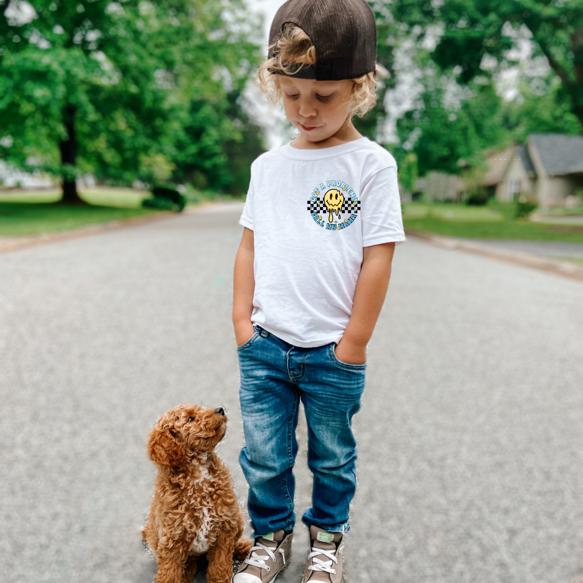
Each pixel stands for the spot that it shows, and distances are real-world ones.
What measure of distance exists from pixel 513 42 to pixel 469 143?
430 centimetres

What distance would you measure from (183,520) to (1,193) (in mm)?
44984

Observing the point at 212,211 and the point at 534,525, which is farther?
the point at 212,211

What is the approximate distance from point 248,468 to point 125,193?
48944mm

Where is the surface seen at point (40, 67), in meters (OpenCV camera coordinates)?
(-6.29, -5.61, 13.48)

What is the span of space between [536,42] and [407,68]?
12.0 ft

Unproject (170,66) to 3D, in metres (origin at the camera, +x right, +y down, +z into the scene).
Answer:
(-4.54, -8.42, 20.11)

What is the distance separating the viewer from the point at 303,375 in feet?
4.59

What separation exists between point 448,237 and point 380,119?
1330 centimetres

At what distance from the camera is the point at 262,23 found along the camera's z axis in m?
21.6

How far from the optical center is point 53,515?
7.98 ft

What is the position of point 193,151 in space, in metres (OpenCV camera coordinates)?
(-7.81, -11.12, 42.81)

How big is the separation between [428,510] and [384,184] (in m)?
1.86

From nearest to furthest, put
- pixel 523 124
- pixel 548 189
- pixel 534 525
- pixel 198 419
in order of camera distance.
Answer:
pixel 198 419, pixel 534 525, pixel 548 189, pixel 523 124

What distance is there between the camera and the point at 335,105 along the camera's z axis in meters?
1.16

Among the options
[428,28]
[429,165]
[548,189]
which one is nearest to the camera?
[429,165]

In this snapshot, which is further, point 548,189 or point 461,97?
point 548,189

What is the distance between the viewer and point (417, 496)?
265 cm

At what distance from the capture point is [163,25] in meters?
20.0

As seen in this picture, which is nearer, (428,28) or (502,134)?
(428,28)

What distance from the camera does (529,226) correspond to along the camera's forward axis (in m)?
20.0

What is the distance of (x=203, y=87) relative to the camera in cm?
2547

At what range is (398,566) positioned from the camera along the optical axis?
2.14 metres
